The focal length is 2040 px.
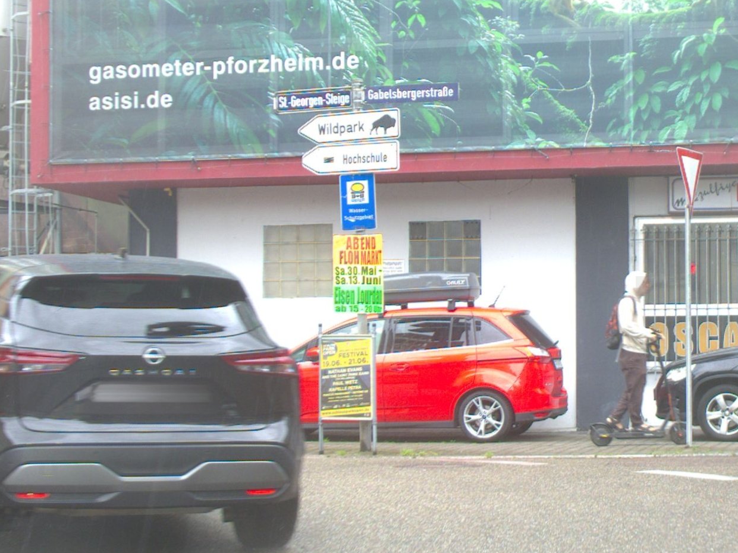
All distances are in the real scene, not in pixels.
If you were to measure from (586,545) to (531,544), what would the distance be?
1.17 feet

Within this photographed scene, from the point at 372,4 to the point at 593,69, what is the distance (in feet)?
9.90

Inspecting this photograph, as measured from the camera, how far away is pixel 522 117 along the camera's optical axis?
25.6 meters

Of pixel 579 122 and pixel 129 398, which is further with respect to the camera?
pixel 579 122

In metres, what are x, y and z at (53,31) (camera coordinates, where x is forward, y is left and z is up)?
(27.36, 4.21, 3.26)

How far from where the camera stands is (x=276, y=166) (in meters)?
26.5

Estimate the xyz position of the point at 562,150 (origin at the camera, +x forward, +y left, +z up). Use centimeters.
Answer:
(2549, -242, 157)

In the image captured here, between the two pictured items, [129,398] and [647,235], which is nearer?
[129,398]

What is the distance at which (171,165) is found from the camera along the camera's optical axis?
26861 millimetres

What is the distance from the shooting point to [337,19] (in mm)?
26304

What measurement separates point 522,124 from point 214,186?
14.8ft

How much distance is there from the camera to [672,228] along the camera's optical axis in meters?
26.1

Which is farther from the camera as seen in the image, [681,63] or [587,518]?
[681,63]

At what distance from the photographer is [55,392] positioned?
962 cm

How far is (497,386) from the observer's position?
80.3ft

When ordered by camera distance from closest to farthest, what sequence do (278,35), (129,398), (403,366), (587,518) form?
1. (129,398)
2. (587,518)
3. (403,366)
4. (278,35)

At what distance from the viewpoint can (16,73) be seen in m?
33.6

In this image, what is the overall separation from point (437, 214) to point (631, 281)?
5100 mm

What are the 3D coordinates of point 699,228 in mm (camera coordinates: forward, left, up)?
(26057, -4243, 609)

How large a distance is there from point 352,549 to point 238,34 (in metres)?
17.3

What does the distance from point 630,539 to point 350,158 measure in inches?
465

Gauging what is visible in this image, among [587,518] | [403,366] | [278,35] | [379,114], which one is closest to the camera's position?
[587,518]

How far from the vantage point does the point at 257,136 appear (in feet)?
86.9
